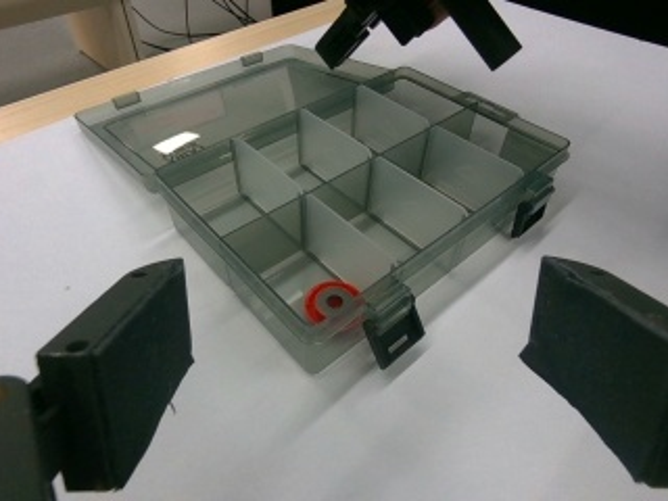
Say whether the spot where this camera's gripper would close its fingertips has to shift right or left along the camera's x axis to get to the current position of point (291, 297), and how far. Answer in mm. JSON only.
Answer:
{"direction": "left", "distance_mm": 29}

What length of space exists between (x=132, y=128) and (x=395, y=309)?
0.803ft

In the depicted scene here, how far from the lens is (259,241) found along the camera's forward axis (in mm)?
221

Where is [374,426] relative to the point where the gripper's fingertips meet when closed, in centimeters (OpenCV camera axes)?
(0.9, 6.5, 7.2)

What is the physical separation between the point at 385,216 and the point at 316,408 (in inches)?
4.66

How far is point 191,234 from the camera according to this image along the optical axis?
243mm

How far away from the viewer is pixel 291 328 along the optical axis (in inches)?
6.94

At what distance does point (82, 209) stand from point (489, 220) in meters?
0.236

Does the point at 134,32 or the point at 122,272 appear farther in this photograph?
the point at 134,32

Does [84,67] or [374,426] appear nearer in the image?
[374,426]

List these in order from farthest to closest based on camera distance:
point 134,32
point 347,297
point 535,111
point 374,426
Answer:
point 134,32
point 535,111
point 347,297
point 374,426

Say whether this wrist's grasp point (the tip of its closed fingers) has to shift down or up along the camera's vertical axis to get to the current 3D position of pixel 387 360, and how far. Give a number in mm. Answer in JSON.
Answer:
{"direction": "down", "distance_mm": 39}

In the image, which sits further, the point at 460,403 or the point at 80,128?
the point at 80,128

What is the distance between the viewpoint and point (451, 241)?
21.1 cm

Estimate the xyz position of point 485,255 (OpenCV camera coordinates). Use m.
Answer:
(0.085, 0.003, 0.255)

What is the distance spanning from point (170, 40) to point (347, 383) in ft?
7.043

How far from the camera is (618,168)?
1.039 feet

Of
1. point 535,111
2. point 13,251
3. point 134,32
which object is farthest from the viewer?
point 134,32

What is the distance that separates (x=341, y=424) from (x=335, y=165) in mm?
152

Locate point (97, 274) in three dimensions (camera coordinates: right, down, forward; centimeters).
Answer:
(-12.6, 1.3, 23.7)

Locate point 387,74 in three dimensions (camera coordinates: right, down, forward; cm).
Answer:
(3.7, -12.3, 31.7)

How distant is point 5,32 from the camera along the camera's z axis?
6.669 feet

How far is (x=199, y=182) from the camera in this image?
0.252m

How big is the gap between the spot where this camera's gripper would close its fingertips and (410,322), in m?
0.097

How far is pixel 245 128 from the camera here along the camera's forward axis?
33.4cm

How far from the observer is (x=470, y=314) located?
0.227 m

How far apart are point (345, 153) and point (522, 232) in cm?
11.1
